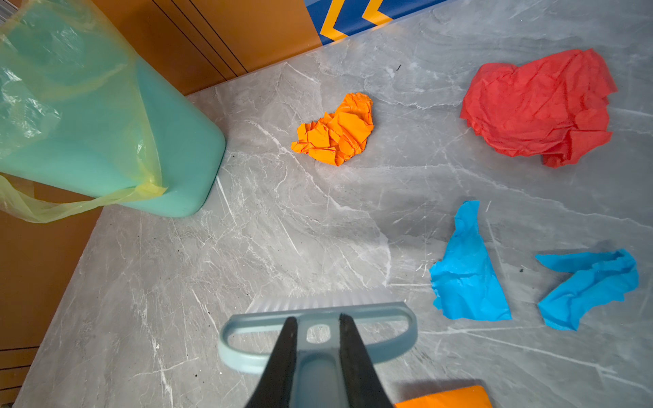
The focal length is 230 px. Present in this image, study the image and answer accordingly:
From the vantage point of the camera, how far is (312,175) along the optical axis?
13.07 inches

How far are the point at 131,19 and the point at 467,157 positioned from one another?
67.3 centimetres

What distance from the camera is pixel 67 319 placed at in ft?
1.601

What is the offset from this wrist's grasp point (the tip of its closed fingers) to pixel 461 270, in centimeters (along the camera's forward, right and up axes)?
(11.6, 13.2, -1.3)

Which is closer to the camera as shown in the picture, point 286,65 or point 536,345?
point 536,345

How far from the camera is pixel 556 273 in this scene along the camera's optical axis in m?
0.186

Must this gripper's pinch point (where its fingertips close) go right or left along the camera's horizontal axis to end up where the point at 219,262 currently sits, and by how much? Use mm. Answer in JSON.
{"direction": "left", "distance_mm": 149}

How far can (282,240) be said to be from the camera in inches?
12.37

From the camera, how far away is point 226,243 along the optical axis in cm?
35.9

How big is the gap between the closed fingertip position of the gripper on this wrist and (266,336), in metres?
0.218

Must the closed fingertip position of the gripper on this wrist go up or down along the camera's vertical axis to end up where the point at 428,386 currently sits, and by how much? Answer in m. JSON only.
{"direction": "down", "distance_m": 0.101}

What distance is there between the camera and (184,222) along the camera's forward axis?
42.5 centimetres

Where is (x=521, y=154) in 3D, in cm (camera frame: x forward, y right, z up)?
(21.0, 18.6, 3.6)

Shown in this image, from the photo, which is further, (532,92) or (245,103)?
(245,103)

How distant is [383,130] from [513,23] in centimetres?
19.0

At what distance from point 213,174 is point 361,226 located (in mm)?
297

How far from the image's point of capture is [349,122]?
0.306 m

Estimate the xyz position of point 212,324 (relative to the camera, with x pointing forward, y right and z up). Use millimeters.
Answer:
(317, -147, -166)

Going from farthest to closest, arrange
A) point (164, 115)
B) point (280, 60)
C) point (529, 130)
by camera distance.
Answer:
point (280, 60) > point (164, 115) > point (529, 130)

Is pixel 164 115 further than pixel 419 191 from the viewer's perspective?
Yes

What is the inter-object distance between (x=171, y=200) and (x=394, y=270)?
0.344 metres

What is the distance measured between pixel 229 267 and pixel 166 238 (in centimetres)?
18.2

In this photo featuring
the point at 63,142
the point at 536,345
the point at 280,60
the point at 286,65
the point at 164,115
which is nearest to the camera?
the point at 536,345

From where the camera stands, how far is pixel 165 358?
0.333 meters

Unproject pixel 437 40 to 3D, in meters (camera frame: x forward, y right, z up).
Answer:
(0.319, 0.165, 0.203)

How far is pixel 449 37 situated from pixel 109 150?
459mm

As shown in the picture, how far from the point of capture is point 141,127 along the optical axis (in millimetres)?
302
